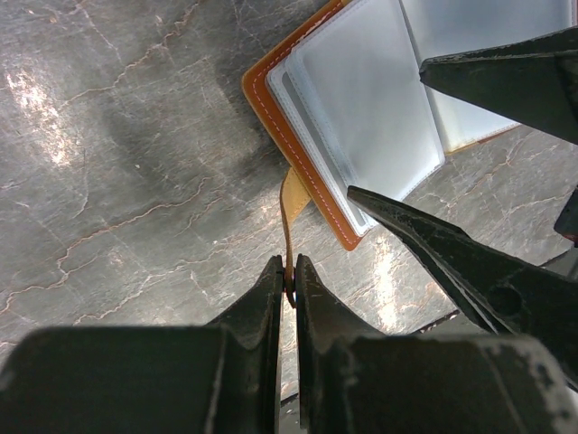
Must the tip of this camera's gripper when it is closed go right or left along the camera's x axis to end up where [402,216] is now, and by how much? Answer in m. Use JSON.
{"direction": "right", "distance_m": 0.040}

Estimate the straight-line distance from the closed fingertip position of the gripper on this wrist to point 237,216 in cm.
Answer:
3.9

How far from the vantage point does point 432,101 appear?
0.567 ft

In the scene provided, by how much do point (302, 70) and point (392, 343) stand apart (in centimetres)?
12.0

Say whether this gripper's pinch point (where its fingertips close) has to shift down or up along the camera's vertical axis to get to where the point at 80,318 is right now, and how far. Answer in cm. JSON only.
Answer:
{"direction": "down", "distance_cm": 2.6}

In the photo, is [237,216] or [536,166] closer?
[237,216]

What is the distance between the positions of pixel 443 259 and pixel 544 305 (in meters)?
0.03

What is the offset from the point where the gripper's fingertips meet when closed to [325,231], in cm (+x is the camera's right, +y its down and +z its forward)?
(1.9, -1.2, 4.7)

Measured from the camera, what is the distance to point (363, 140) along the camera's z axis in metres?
0.16

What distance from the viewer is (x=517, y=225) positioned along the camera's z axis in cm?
27.0

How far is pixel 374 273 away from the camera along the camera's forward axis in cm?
22.5

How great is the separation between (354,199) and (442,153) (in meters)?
0.07

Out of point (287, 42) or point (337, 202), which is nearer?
point (287, 42)

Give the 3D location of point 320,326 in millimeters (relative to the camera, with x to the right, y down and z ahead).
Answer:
(6, 23, 76)

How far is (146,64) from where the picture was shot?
13.0 centimetres

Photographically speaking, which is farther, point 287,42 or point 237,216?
point 237,216

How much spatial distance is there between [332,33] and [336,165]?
53 mm

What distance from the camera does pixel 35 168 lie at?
0.13 m

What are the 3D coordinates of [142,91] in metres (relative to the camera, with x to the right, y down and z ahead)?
(-0.058, -0.048, 0.133)

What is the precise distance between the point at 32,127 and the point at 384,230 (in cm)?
17.6

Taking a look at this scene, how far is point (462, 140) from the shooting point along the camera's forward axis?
18.9cm

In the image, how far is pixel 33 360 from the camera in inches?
1.25

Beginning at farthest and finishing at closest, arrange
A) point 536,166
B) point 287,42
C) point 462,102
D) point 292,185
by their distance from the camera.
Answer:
point 536,166
point 462,102
point 292,185
point 287,42

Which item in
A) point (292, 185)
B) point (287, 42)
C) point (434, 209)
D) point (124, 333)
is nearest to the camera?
point (124, 333)

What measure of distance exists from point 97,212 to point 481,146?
0.708ft

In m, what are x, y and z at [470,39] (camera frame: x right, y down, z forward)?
(0.083, -0.084, 0.165)

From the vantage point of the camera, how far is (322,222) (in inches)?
7.58
